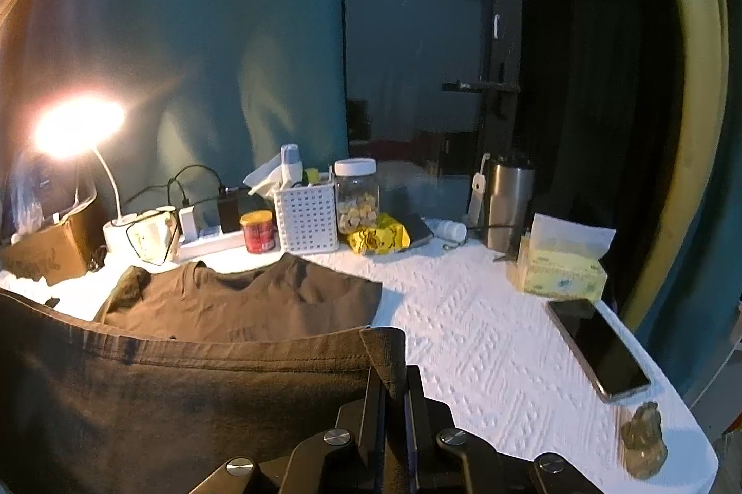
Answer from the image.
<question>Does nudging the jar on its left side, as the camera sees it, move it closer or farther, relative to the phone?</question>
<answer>closer</answer>
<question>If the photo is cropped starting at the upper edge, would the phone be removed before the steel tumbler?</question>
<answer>no</answer>
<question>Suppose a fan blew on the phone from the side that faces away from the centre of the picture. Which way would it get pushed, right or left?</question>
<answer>left</answer>
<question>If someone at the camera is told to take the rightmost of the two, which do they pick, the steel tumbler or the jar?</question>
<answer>the steel tumbler</answer>
